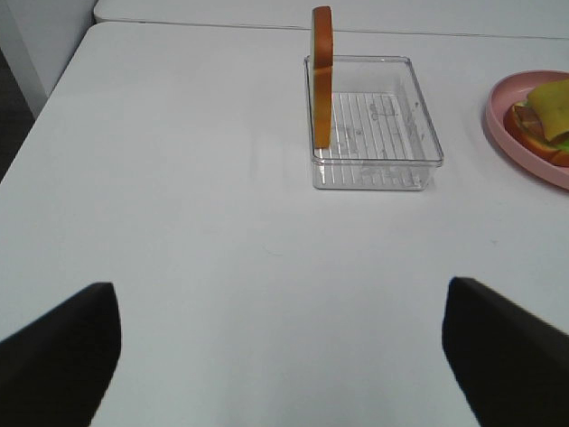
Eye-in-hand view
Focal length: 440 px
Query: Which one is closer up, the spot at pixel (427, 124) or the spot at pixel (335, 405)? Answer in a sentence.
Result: Weighing the spot at pixel (427, 124) against the spot at pixel (335, 405) for camera distance, the nearer is the spot at pixel (335, 405).
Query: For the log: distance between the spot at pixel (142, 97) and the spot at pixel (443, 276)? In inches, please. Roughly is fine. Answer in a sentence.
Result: The direct distance between the spot at pixel (142, 97) and the spot at pixel (443, 276) works out to 16 inches.
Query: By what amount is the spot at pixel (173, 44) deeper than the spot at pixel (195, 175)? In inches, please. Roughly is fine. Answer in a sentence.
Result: Behind the spot at pixel (195, 175), at a greater camera distance, sits the spot at pixel (173, 44), by 6 inches.
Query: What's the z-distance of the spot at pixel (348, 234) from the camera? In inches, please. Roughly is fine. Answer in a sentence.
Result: As far as I can tell, the spot at pixel (348, 234) is 18 inches from the camera.
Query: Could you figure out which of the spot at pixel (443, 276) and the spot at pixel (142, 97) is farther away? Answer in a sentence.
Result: Given the spot at pixel (443, 276) and the spot at pixel (142, 97), the farther one from the lens is the spot at pixel (142, 97).
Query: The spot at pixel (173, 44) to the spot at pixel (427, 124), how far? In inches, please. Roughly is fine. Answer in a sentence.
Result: As the crow flies, the spot at pixel (173, 44) to the spot at pixel (427, 124) is 15 inches.
